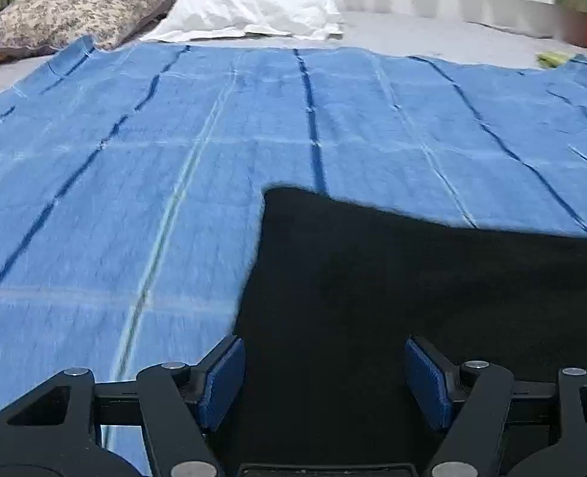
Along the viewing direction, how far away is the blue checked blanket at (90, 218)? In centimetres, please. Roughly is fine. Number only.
30
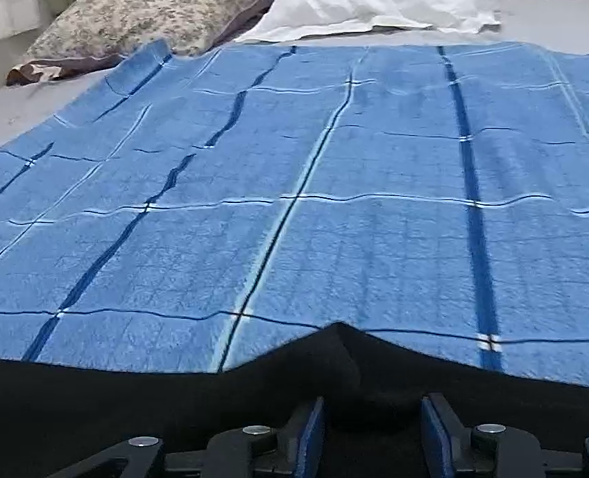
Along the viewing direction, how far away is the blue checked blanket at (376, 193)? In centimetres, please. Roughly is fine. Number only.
30
